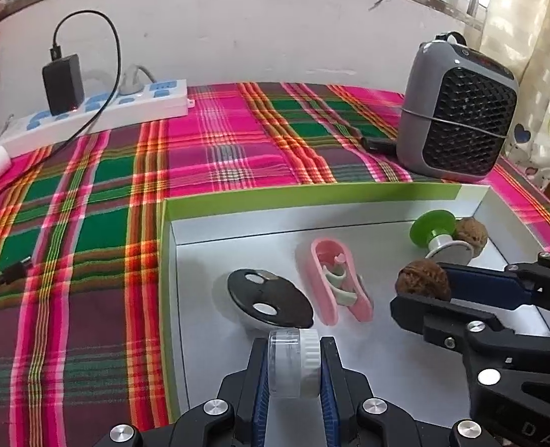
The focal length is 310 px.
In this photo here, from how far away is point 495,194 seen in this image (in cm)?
20.0

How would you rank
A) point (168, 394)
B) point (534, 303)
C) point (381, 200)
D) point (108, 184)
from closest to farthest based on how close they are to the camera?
point (168, 394), point (534, 303), point (381, 200), point (108, 184)

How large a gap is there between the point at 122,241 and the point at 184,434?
145 millimetres

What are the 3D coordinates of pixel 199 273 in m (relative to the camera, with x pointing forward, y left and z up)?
(0.163, 0.041, -0.026)

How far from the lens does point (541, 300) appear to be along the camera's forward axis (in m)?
0.11

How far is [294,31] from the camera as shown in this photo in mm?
453

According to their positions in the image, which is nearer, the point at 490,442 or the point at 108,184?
the point at 490,442

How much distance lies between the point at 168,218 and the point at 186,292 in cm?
4.1

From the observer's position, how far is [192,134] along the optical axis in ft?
0.95

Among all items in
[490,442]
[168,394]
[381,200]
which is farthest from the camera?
[381,200]

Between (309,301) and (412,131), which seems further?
(412,131)

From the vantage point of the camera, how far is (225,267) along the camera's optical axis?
0.549 feet

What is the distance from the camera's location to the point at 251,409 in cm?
7.1

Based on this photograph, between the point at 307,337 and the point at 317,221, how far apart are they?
0.10 meters

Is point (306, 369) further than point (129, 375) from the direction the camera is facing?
No

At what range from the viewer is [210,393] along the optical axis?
0.12 metres

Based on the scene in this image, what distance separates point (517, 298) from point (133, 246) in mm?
213

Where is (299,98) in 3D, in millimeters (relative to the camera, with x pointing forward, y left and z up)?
(398, -31, 172)

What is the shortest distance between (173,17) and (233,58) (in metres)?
0.13

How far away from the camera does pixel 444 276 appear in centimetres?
13.5

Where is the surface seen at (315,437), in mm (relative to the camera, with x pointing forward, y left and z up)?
(104, -16, -87)

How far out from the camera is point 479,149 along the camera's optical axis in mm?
241

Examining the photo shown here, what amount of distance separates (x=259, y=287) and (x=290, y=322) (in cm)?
2.0
